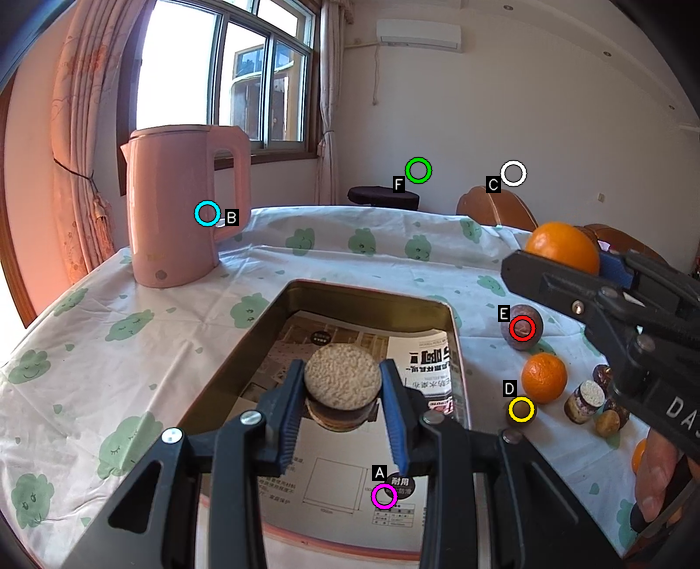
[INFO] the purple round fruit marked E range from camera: 0.220 m
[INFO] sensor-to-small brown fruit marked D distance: 0.153 m
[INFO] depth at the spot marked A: 0.123 m
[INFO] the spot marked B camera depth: 0.320 m
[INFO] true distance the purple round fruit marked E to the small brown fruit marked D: 0.097 m
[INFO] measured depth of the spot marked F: 2.222 m
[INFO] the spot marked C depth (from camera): 1.921 m
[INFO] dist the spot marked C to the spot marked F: 0.933 m
